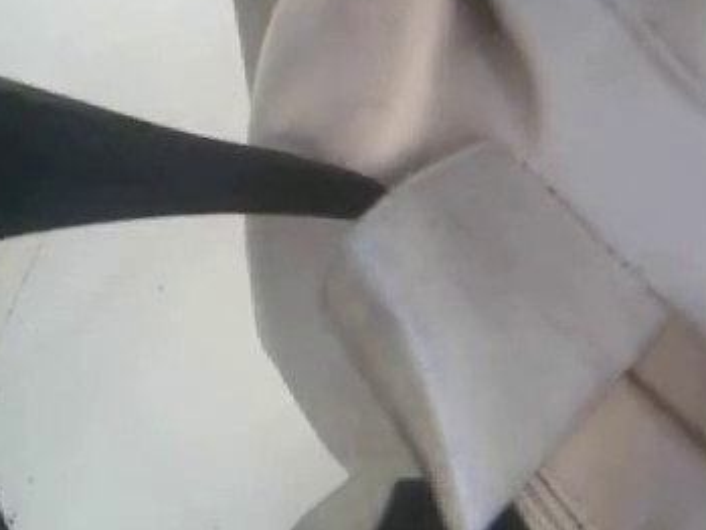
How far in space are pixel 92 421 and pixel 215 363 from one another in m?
0.05

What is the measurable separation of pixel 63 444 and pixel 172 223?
82 millimetres

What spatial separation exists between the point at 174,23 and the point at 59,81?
0.168 feet

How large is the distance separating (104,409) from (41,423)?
0.97 inches

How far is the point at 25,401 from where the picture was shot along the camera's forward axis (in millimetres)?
353

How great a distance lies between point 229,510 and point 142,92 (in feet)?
0.52

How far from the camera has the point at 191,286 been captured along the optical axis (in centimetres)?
34.0

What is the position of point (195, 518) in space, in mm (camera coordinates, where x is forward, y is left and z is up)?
(313, 49, -79)

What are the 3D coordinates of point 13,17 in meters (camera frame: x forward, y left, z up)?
(0.413, 0.133, 0.097)

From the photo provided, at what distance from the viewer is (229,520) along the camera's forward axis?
308 millimetres

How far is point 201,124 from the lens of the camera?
360mm

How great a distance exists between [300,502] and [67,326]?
0.11 metres

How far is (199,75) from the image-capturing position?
36.7cm

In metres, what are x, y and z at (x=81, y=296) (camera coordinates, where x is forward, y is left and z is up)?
(0.357, 0.093, -0.011)

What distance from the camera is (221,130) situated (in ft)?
1.17

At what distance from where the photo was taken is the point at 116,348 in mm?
345

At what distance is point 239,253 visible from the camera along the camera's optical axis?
13.26 inches

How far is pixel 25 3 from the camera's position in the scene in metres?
0.41
